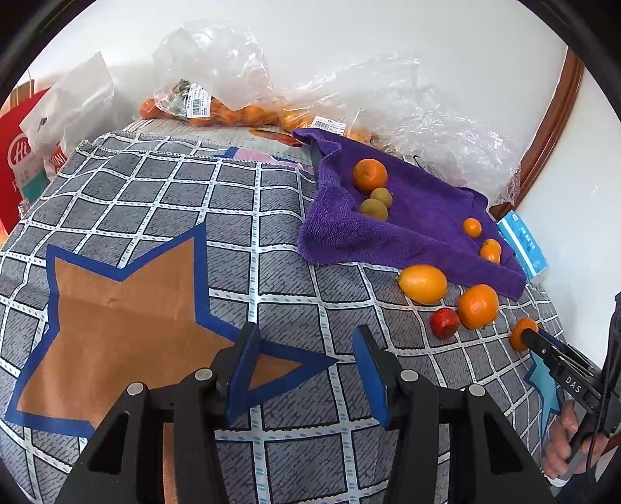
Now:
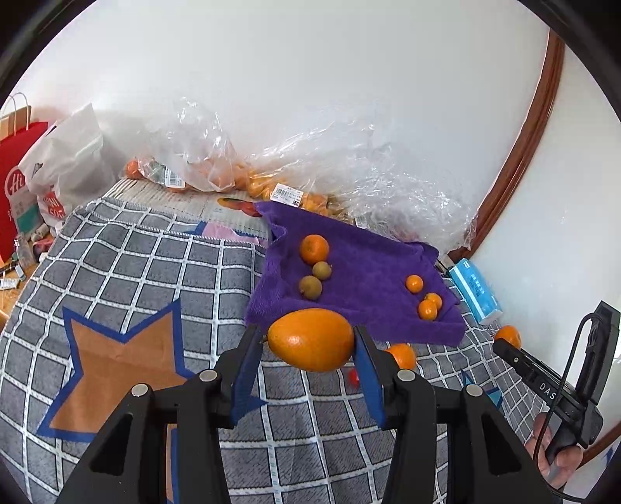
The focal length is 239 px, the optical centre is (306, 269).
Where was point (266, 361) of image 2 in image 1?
[328, 302]
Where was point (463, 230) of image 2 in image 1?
[507, 183]
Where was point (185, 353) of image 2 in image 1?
[212, 292]
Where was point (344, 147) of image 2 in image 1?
[387, 82]
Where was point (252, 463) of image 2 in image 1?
[319, 460]
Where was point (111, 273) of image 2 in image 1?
[116, 201]
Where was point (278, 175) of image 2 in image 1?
[316, 107]
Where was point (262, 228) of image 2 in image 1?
[304, 157]
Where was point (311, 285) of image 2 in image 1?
[376, 209]
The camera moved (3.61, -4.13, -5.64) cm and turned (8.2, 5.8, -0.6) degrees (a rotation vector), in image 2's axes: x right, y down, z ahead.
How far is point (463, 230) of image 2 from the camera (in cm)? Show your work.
Match in image 1: (507, 183)
Lens distortion: too large to triangulate
Depth ≈ 54.7 cm
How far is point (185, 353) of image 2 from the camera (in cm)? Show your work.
Match in image 1: (212, 292)
Lens distortion: too large to triangulate
Depth ≈ 17.3 cm
